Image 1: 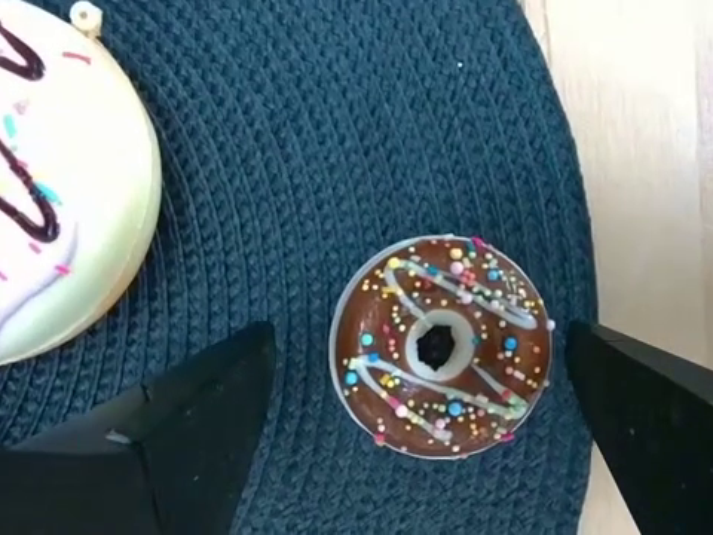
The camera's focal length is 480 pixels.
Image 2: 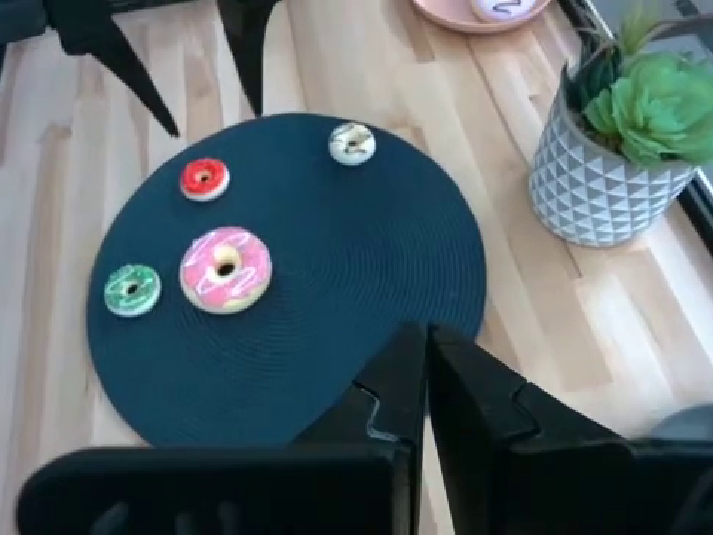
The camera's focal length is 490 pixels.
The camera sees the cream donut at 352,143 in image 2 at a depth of 0.510 m.
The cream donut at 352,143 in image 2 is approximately 0.049 m in width.
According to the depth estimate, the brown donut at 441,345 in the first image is 0.104 m from the camera.
